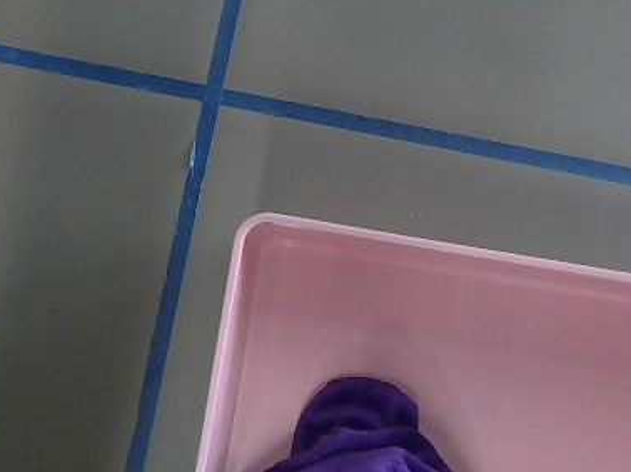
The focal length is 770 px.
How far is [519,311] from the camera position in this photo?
447 mm

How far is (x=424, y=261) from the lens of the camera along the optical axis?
1.444 feet

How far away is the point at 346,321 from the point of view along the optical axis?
443 mm

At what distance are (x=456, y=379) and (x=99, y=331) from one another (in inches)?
8.01

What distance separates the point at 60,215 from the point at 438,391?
0.236 meters

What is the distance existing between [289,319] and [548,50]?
0.722ft

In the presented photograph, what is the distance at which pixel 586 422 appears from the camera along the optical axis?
0.446 m

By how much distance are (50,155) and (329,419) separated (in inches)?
8.52

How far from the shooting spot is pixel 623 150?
0.455 metres

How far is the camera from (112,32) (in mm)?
444

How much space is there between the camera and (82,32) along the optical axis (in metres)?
0.443

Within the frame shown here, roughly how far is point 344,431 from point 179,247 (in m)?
0.138

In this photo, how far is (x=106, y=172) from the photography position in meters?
0.442

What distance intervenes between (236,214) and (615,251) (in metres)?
0.221

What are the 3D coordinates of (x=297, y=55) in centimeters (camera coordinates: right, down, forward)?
(-1.0, -10.6, 44.9)

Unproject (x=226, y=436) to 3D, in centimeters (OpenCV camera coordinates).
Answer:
(-4.8, 10.6, 41.8)

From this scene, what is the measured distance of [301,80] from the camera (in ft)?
1.471

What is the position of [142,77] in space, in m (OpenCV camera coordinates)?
(-0.101, -0.093, 0.444)
